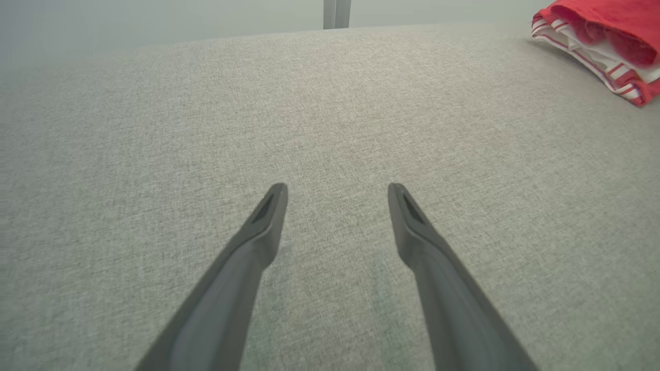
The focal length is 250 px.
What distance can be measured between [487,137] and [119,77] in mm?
328

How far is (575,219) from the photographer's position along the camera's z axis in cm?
15.2

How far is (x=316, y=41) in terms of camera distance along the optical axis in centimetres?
30.6

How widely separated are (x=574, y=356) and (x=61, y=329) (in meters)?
0.234

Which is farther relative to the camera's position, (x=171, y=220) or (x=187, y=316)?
(x=171, y=220)

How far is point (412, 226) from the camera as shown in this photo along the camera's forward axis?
81 mm

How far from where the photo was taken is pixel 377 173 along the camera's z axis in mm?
161

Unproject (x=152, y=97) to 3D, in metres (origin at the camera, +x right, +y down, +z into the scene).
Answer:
(-0.148, -0.066, 0.204)

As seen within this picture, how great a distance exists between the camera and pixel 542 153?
0.185 meters

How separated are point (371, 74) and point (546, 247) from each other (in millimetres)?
194

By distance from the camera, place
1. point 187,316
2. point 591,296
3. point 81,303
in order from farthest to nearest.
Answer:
point 591,296 → point 81,303 → point 187,316

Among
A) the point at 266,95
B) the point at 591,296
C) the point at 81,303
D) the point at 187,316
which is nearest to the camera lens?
the point at 187,316

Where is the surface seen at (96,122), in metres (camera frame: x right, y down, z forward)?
(-0.175, -0.041, 0.181)

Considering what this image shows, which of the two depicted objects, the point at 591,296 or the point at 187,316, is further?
the point at 591,296

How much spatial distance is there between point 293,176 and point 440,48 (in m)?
0.269

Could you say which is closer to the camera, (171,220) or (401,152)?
(171,220)

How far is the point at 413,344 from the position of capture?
10.8 centimetres

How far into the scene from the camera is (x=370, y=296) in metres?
0.118

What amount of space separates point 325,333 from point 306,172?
0.088 meters

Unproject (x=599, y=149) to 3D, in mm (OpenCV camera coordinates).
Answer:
(224, -23, 196)

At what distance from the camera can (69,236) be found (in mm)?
123

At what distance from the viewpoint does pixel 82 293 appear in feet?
0.352

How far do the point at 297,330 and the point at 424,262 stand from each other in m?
0.069
